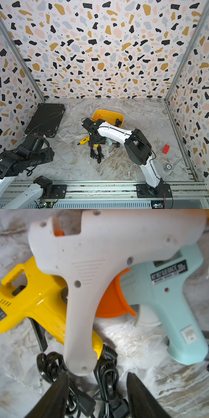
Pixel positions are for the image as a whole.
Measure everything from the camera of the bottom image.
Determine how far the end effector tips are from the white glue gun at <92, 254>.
8.7 cm
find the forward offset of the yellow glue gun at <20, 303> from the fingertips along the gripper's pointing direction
3.3 cm
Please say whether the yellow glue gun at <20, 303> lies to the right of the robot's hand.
no
